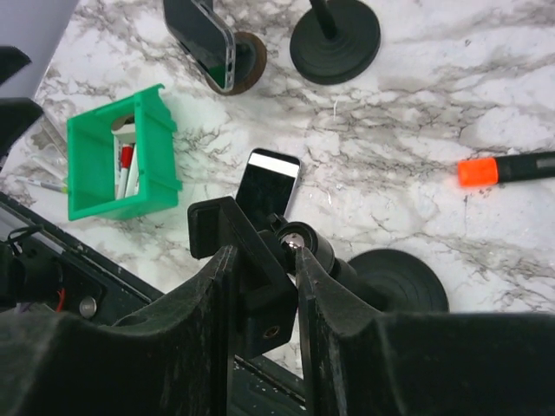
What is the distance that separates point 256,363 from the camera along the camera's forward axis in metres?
0.396

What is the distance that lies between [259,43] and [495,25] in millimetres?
281

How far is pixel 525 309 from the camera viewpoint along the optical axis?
0.319 metres

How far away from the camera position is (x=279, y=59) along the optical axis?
450 millimetres

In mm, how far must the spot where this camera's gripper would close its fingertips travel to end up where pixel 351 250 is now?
248

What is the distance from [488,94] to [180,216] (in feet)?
1.294

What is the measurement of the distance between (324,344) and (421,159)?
13.67 inches

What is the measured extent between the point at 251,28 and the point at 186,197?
25.4cm

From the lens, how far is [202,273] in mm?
109

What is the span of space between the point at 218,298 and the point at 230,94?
1.335ft

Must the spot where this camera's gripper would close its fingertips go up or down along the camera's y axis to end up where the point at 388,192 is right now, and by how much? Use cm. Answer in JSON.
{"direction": "up", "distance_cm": 3.9}

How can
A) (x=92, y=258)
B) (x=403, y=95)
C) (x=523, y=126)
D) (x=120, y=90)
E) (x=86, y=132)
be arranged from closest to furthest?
(x=523, y=126) → (x=403, y=95) → (x=86, y=132) → (x=92, y=258) → (x=120, y=90)

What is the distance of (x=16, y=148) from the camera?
597mm

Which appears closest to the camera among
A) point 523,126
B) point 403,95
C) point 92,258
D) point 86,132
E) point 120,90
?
point 523,126

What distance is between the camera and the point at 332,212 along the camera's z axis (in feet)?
1.292

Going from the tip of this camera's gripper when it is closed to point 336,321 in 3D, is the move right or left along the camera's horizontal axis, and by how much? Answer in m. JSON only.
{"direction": "right", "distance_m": 0.017}

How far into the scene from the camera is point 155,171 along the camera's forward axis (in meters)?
0.418

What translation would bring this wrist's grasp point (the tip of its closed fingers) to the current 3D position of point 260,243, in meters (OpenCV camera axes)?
(-0.003, -0.004, 0.009)

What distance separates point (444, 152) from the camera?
365mm

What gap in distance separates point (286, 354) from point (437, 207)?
9.13 inches

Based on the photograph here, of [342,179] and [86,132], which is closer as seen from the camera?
[342,179]

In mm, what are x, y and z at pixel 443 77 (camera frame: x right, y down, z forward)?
(183, -149, 378)

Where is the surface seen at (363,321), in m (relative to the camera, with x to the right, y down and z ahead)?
(0.017, 0.023, 0.071)

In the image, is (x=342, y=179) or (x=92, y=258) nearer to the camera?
(x=342, y=179)

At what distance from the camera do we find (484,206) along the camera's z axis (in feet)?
1.127

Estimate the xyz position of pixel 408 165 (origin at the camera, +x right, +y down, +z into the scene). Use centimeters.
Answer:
(14.1, -4.9, 37.5)
